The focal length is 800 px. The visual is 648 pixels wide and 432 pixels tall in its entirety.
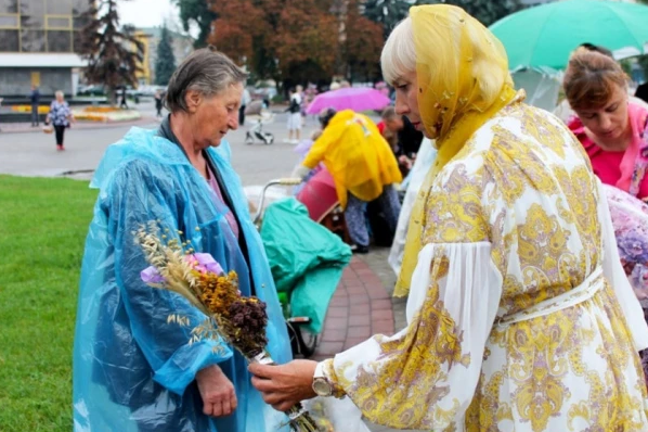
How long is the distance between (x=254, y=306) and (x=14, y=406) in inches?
104

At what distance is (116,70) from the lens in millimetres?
43264

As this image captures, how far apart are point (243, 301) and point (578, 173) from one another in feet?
2.87

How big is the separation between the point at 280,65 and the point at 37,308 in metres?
47.2

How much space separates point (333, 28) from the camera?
50342mm

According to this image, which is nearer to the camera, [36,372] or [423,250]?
[423,250]

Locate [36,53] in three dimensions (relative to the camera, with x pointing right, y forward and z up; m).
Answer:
(-16.72, 46.33, 9.42)

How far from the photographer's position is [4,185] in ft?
41.0

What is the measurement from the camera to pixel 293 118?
2459cm

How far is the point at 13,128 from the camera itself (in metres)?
31.2

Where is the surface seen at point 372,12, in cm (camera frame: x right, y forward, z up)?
(358, 5950, 1508)

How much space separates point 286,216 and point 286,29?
152 feet

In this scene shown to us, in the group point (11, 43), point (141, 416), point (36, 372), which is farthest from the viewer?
point (11, 43)

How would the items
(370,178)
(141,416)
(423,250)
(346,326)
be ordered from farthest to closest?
(370,178), (346,326), (141,416), (423,250)

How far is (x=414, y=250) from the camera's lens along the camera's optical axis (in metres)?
2.78

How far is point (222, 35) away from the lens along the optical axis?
4850 cm

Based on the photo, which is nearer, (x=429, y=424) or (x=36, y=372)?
(x=429, y=424)

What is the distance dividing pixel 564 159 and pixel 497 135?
168 millimetres

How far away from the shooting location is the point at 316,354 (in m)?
5.38

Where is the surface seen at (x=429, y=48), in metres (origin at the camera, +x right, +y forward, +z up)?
(0.24, 1.80, 0.38)

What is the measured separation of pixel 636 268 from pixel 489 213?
0.92 metres

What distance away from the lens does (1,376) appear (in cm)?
455

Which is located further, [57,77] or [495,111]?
[57,77]
